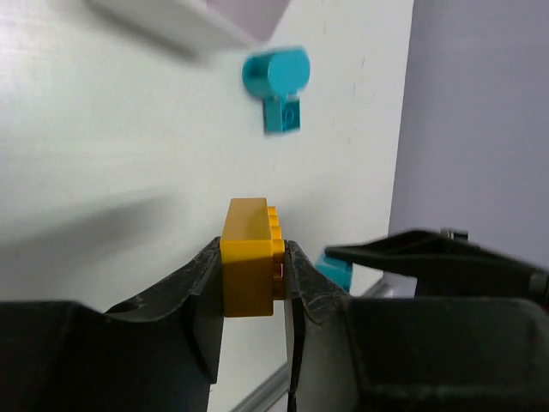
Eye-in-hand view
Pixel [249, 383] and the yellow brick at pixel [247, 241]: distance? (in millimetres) roughly 354 mm
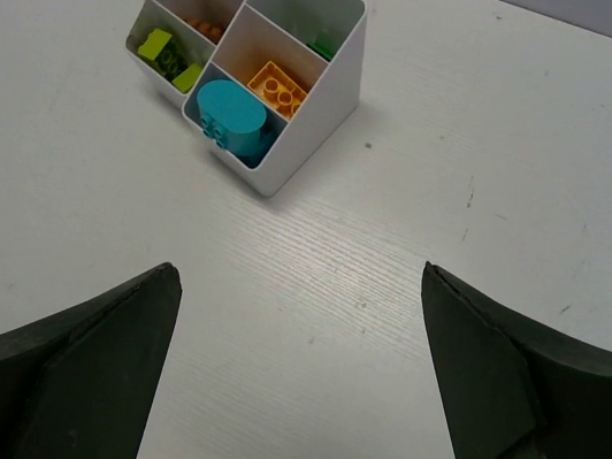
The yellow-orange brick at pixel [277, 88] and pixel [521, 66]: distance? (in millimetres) roughly 256 mm
